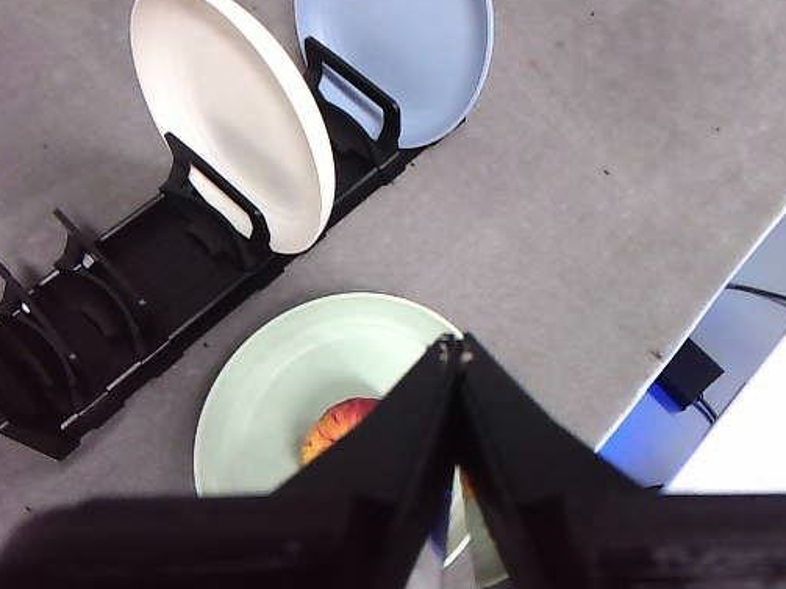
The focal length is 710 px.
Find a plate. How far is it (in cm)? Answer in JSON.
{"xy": [296, 371], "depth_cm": 50.7}
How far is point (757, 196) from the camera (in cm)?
58.7
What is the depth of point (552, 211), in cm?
57.9
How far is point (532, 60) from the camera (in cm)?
65.7
